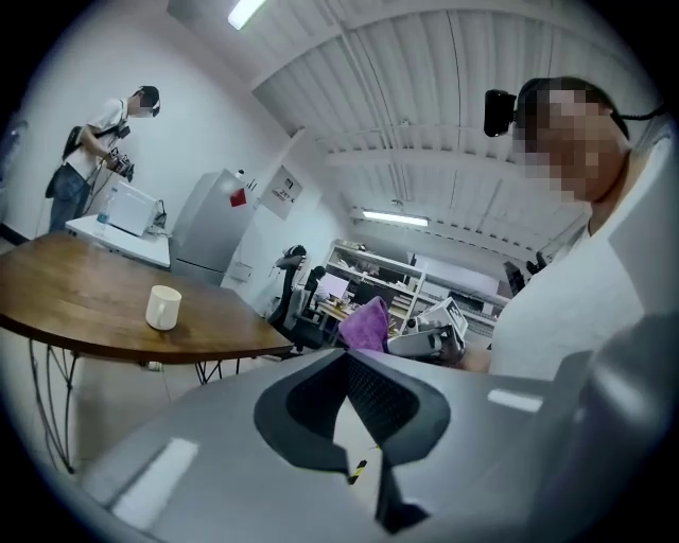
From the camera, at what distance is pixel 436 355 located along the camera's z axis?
0.700 ft

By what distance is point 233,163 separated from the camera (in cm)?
157.0

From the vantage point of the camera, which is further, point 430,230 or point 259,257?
point 430,230

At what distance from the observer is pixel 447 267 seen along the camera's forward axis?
3390 millimetres

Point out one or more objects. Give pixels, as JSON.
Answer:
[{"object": "table", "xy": [74, 302]}, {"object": "mug", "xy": [164, 307]}]

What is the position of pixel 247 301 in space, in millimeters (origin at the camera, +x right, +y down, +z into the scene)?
(-1450, 470, 2206)

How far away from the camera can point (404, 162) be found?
186.0 cm

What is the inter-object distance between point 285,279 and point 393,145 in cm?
228.4

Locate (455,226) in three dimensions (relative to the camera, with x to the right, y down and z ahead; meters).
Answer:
(2.446, -0.970, 3.006)

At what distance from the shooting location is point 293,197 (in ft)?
7.75

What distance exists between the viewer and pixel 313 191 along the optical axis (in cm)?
268.5

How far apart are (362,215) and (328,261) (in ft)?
5.01

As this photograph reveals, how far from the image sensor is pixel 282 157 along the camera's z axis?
195.1cm

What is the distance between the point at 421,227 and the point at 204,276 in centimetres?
400.0

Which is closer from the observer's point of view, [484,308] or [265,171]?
[265,171]

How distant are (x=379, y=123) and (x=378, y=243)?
2998 millimetres

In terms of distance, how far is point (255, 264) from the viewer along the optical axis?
2161 millimetres

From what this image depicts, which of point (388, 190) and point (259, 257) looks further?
point (388, 190)
